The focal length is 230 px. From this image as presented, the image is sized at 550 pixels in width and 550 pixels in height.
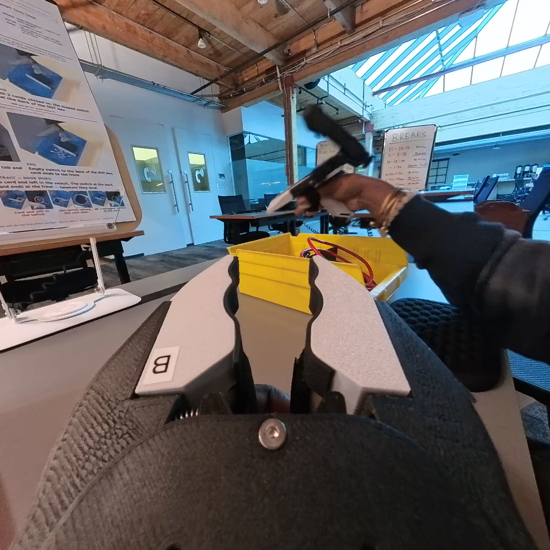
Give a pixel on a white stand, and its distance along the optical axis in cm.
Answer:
[68, 306], 46.1 cm

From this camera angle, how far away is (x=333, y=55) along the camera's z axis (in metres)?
3.72

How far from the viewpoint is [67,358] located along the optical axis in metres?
0.31

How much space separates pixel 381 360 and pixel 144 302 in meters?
0.52

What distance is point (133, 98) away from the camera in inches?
157.93

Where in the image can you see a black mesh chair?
(530, 368)

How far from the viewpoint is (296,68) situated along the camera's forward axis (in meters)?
4.04

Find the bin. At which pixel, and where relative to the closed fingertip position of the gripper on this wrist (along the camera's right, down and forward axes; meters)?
(276,280), offset (0.004, 0.019, 0.266)

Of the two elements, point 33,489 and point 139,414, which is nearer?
point 139,414

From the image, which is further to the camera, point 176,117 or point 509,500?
point 176,117

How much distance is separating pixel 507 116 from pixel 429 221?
22.713 feet

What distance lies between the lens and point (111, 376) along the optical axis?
0.213ft

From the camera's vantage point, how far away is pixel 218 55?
421.2cm

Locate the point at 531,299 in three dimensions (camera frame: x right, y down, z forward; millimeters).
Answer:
(288, 28, 260)

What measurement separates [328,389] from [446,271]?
344 millimetres

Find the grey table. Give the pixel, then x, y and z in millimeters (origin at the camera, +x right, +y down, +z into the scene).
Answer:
(44,372), at (-289, 122, 290)

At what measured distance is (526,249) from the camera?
278 mm

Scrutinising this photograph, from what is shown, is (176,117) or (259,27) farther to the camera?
(176,117)

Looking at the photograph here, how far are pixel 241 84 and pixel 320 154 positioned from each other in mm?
4792

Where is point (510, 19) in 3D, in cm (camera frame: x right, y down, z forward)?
(372.9, -403.3, 364.8)

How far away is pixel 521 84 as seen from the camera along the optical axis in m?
4.47
